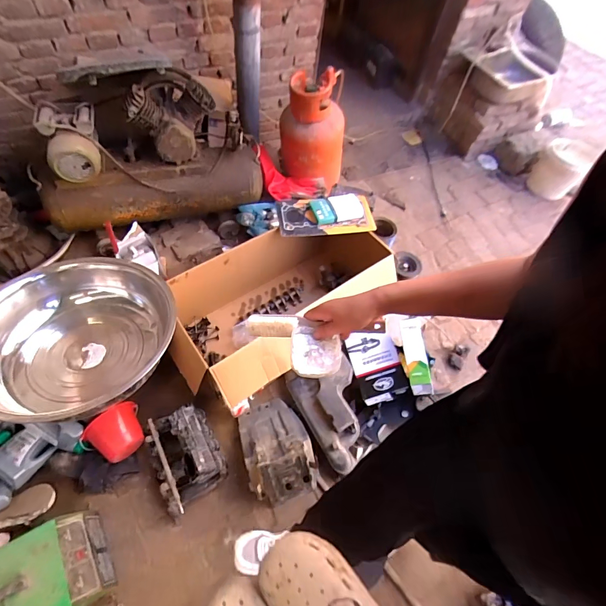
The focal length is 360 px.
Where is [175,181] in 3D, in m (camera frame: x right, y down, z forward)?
(-0.539, -0.514, 1.475)

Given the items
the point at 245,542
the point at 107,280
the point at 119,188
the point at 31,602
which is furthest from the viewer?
the point at 119,188

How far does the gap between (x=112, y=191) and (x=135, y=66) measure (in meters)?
0.47

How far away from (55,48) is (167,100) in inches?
21.20

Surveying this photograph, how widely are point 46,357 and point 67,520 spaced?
1.575 feet

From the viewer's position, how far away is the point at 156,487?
1.21 meters

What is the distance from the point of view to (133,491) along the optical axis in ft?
3.88

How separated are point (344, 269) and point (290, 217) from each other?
43.0 centimetres

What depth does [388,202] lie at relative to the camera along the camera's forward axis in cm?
205.0

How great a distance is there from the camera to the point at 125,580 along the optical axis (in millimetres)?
1084

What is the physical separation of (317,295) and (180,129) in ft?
2.96

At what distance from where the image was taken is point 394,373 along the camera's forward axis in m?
1.34

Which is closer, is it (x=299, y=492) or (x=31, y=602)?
(x=31, y=602)

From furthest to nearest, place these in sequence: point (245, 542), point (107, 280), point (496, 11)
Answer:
point (496, 11) > point (107, 280) > point (245, 542)

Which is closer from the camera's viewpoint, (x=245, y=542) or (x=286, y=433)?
(x=245, y=542)

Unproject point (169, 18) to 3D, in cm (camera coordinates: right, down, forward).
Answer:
(-59.4, -126.1, 152.2)

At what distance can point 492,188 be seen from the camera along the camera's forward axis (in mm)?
2183

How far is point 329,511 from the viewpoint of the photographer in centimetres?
85.3

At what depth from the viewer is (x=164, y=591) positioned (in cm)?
109.6

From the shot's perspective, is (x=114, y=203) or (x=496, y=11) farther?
(x=496, y=11)

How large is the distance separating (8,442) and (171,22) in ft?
5.86

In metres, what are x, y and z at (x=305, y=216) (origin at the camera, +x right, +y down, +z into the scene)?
(0.007, -0.365, 1.487)

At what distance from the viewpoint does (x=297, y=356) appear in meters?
0.56
